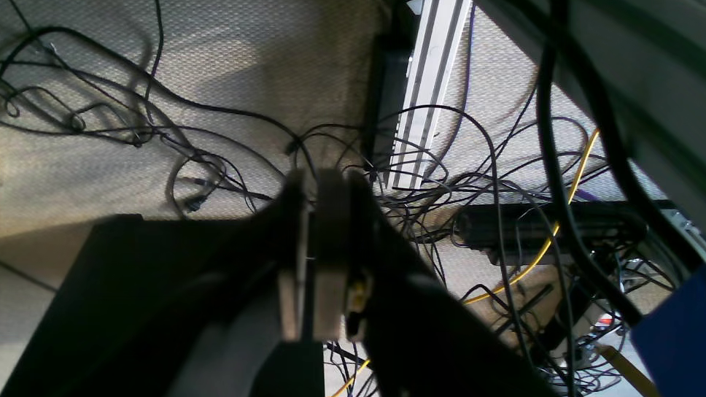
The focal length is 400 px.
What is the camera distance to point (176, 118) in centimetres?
62.6

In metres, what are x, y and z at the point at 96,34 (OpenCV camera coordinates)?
(-0.364, -0.232, 0.545)

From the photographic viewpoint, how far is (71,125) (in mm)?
614

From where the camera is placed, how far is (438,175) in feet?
2.444

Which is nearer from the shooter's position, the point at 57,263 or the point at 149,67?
the point at 149,67

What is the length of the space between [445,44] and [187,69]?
1.241ft

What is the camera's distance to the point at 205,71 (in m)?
0.588

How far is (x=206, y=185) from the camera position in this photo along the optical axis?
69.9 centimetres

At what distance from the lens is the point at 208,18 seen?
547 millimetres

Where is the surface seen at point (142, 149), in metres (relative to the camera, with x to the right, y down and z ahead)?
(-0.357, -0.082, 0.649)

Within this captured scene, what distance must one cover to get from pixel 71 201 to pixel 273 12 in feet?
1.685

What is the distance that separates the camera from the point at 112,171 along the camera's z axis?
26.29 inches

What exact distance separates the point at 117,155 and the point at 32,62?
17.4 centimetres

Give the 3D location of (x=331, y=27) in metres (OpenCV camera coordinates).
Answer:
(-0.032, -0.238, 0.570)

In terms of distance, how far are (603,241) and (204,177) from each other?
77.8 cm

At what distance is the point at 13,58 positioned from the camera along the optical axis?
54.8 centimetres

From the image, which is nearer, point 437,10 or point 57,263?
point 437,10

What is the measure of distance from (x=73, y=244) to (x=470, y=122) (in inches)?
31.70

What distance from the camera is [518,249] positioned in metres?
0.841

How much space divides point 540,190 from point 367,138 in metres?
0.360
